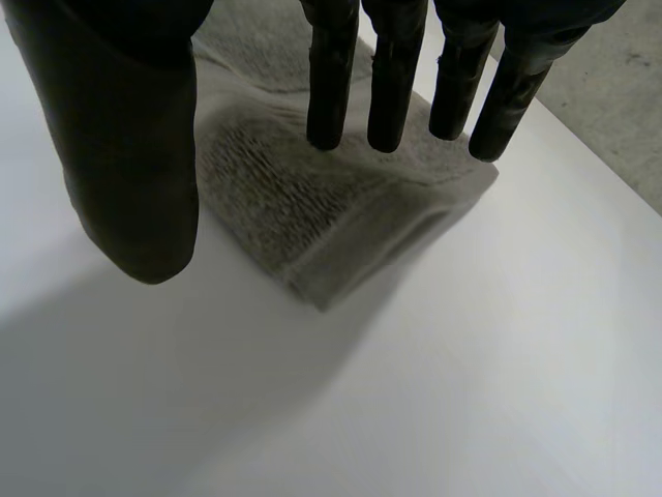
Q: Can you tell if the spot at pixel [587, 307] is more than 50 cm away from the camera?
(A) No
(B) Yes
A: A
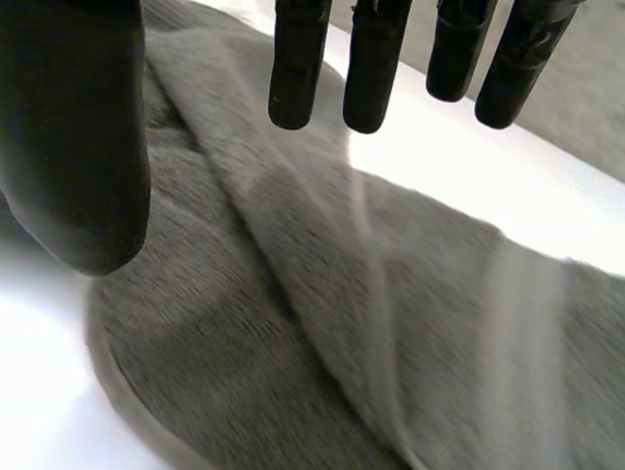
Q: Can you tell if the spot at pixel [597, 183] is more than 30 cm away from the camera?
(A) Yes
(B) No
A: A
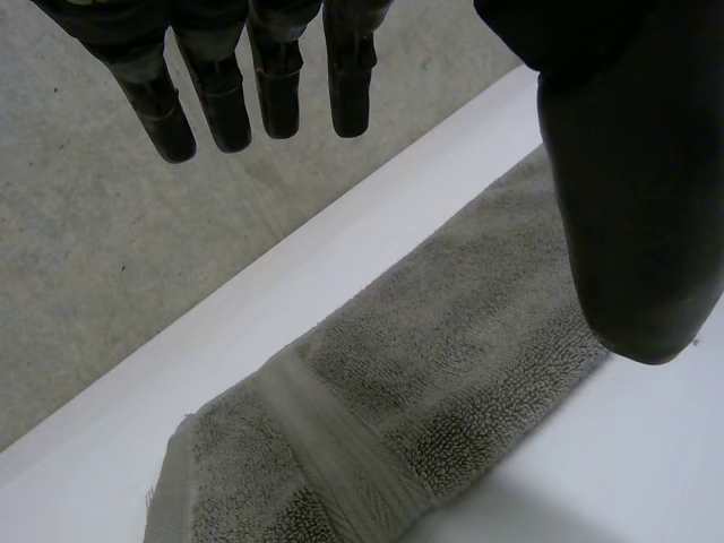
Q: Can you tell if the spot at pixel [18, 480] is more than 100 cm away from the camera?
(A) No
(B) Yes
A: A
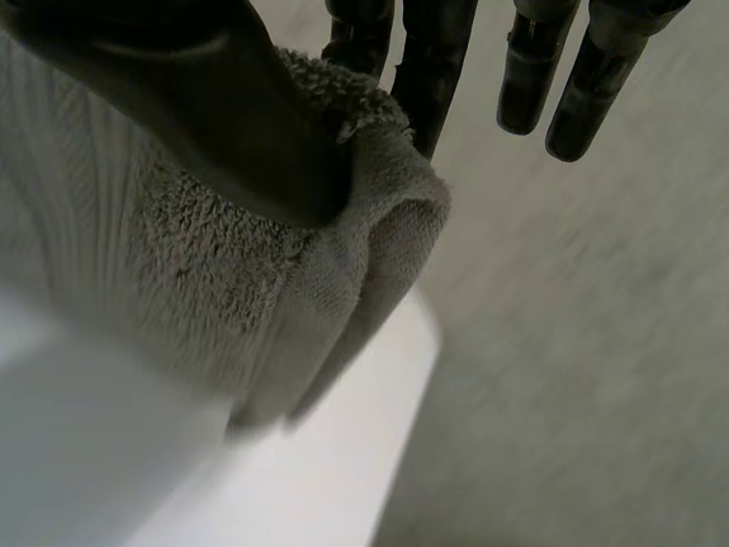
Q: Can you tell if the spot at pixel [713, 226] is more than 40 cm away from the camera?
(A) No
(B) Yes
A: B
